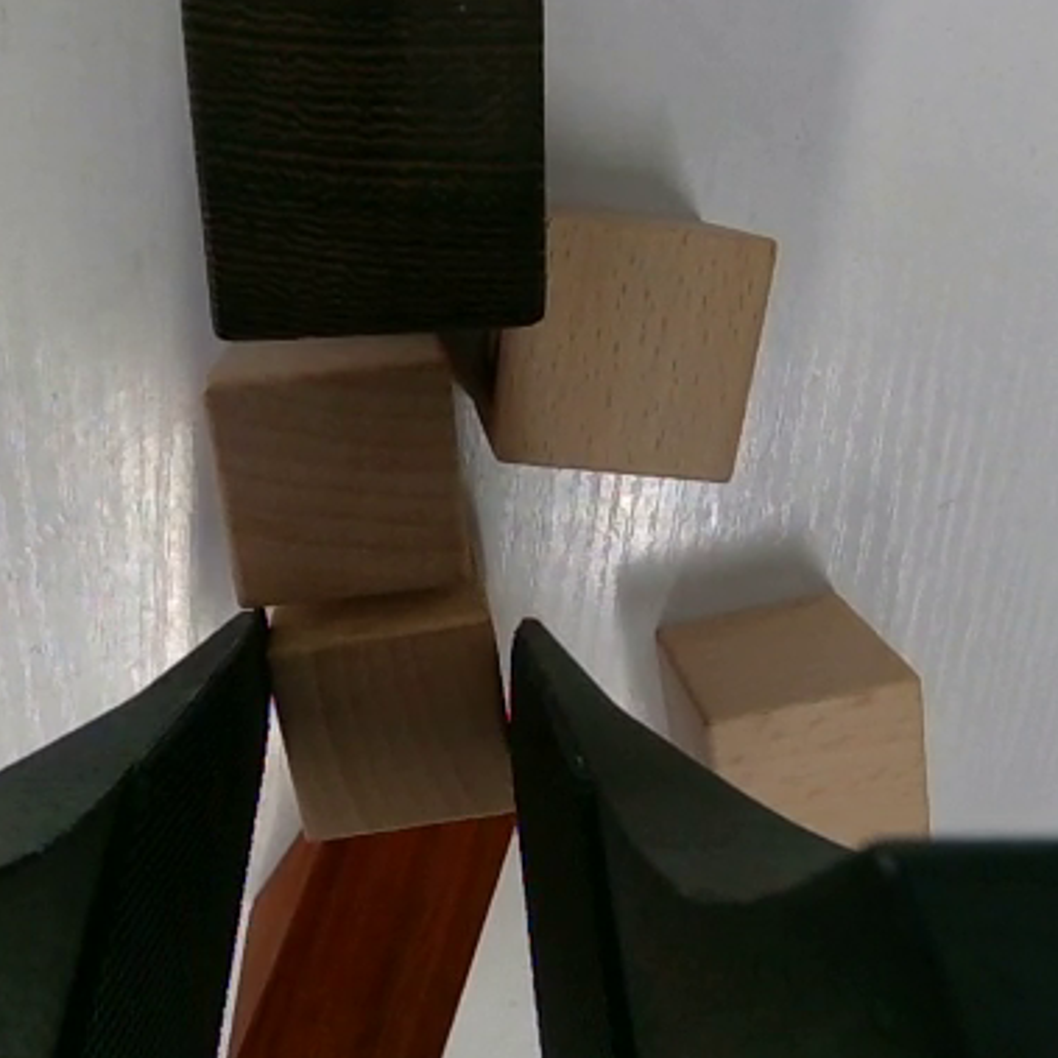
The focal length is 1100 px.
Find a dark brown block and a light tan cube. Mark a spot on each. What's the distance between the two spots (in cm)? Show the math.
Dark brown block: pixel (364, 157), depth ≈ 9.2 cm
Light tan cube: pixel (395, 716), depth ≈ 13.9 cm
Offset across the image ≈ 5.6 cm
Depth offset = 13.9 − 9.2 = 4.7 cm
Total distance = √(offset across the image² + depth offset²) = √(5.6² + 4.7²) = 7.3 cm
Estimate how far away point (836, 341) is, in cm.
15.8
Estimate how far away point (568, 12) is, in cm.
14.2
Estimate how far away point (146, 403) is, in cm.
15.7
